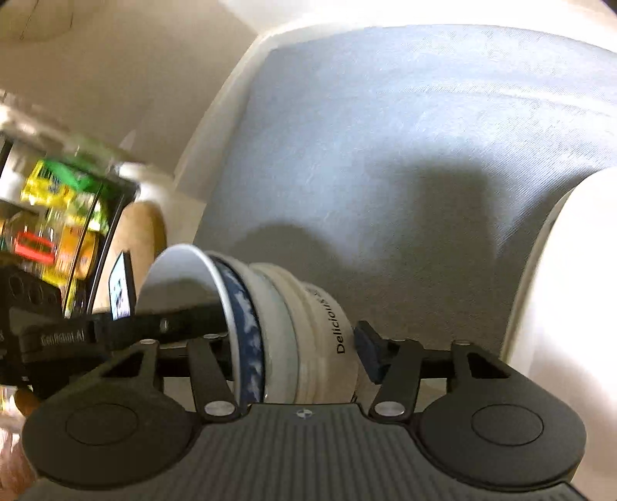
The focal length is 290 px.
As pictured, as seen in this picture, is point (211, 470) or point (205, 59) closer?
point (211, 470)

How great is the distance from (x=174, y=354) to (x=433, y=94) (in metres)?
0.232

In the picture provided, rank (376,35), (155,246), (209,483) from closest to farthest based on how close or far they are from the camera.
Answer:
(209,483), (376,35), (155,246)

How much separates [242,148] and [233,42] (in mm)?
141

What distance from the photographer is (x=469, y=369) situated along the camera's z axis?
0.228 ft

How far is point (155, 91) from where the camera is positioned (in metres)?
0.224

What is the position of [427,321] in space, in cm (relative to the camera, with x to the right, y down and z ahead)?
(6.6, 3.4, 15.4)

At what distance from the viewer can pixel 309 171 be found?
0.233m

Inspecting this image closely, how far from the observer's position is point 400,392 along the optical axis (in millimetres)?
64

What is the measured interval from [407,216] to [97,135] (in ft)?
0.926

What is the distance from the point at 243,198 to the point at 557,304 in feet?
0.868

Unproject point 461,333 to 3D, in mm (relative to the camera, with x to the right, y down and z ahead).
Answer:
(82, 40, 141)

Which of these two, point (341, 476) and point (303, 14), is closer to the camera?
point (341, 476)

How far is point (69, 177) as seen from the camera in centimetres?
37.2

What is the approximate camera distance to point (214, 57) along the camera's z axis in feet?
0.830

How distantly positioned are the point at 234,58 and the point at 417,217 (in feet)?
0.917

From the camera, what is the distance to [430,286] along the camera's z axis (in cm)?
15.7

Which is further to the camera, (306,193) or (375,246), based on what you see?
(306,193)

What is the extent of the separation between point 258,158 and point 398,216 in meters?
0.160

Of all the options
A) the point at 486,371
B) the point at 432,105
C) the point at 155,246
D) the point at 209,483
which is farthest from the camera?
the point at 155,246

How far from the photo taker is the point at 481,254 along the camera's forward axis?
0.144 m

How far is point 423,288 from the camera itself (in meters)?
0.159

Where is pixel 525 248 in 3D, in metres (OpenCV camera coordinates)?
(0.119, -0.007, 0.129)
